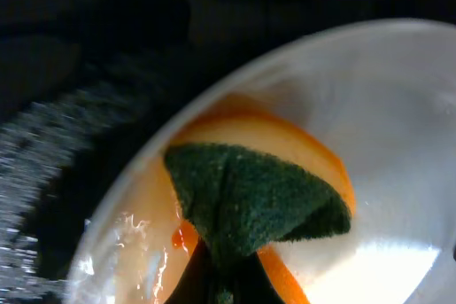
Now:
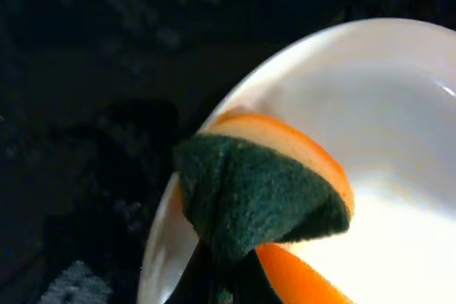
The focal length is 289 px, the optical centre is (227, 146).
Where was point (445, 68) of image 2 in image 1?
out of view
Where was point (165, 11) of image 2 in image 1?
out of view
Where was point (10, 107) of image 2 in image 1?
out of view
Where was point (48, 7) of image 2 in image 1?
out of view
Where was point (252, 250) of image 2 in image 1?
on the gripper
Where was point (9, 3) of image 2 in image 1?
out of view
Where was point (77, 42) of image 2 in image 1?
out of view
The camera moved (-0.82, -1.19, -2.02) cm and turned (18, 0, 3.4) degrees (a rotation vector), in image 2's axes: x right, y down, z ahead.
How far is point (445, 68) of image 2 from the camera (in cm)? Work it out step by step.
In image 1: out of view, so can't triangulate
Estimated depth ≈ 12.4 cm
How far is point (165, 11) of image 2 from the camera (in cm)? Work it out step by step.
In image 1: out of view, so can't triangulate
Estimated depth ≈ 10.3 cm
